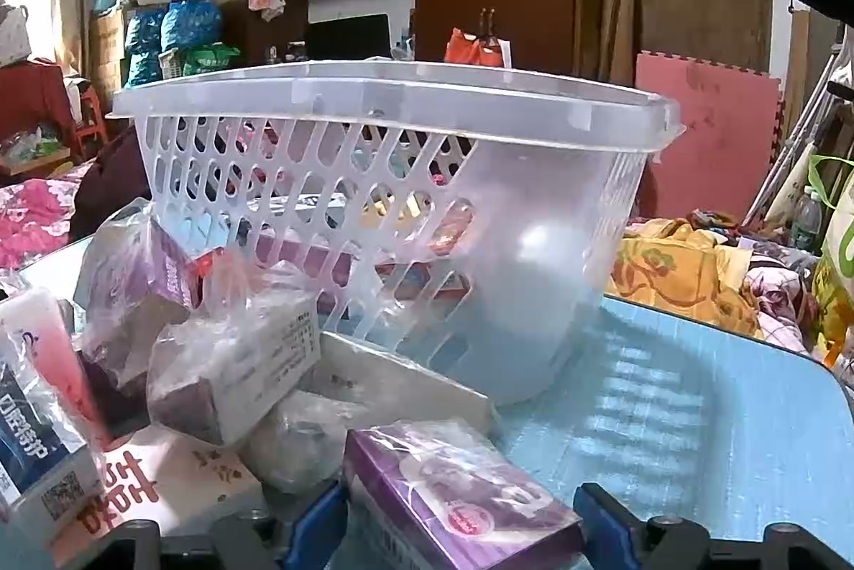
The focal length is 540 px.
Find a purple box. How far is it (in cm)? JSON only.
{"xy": [477, 537], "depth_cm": 11.2}
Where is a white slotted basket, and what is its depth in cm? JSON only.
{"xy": [453, 209], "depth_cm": 17.6}
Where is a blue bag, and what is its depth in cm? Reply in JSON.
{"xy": [190, 24], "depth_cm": 235.6}
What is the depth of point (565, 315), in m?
0.215
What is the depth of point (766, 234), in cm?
144.5
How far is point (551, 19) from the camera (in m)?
1.953
